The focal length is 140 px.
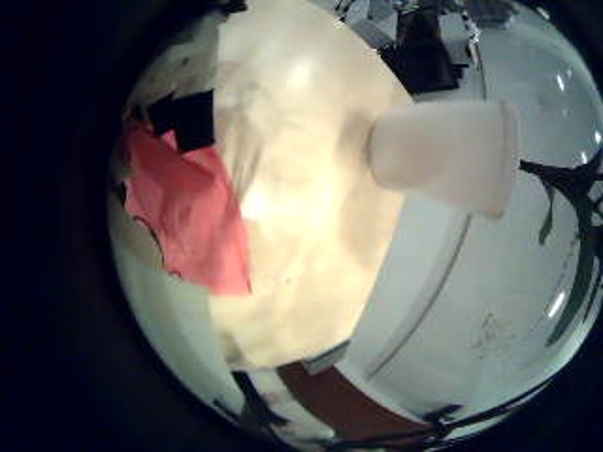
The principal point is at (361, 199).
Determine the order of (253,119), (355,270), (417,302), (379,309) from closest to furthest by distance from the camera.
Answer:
(253,119) < (355,270) < (417,302) < (379,309)

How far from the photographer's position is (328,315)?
27.4 centimetres

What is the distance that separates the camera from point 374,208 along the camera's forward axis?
28.5cm

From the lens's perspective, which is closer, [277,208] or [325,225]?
[277,208]

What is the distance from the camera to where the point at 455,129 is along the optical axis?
133mm

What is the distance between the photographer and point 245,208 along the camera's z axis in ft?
0.42

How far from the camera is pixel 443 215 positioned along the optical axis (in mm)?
676

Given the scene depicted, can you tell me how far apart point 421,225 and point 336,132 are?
0.71 metres

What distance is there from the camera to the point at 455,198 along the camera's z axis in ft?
0.55

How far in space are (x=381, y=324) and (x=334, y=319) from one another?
2.585 ft

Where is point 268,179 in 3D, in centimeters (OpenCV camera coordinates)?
(-10.5, -2.2, 14.1)

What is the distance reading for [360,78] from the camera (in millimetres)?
184

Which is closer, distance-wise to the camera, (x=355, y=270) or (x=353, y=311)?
(x=355, y=270)

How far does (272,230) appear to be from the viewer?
6.17 inches

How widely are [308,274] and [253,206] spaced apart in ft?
0.47

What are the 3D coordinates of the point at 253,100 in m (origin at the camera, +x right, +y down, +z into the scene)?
(-0.113, -0.103, 0.104)

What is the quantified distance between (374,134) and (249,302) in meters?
0.33

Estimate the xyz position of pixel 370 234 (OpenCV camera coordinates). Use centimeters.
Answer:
(1.8, 7.6, 29.8)

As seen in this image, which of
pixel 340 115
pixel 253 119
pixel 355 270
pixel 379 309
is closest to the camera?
pixel 253 119

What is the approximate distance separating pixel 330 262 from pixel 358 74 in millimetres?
324

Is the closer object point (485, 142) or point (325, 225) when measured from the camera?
point (485, 142)

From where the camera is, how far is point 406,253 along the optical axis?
0.78m

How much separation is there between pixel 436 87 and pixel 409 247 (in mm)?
1073
